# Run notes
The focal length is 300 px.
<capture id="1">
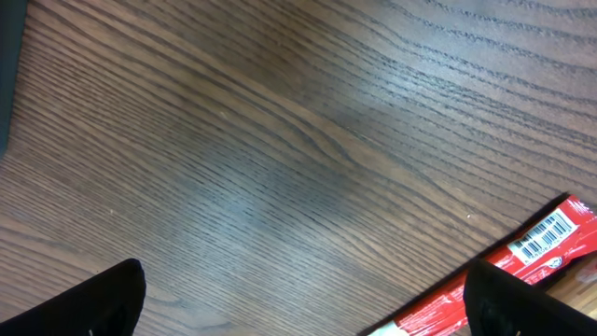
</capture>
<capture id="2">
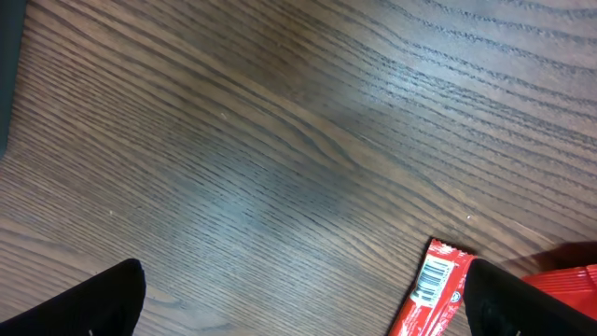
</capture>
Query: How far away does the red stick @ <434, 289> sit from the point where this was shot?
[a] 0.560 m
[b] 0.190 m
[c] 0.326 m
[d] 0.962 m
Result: b
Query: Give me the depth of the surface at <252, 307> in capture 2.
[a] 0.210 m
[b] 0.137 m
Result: a
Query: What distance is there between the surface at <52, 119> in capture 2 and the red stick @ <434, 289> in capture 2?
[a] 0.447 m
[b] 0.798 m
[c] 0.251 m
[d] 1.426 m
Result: c
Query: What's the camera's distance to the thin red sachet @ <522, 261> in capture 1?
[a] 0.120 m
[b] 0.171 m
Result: b
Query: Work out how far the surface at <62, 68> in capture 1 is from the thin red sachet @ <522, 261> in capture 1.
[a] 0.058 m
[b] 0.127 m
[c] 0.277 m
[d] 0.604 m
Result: c
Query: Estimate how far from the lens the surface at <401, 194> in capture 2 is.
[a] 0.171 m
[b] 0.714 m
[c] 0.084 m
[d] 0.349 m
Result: a
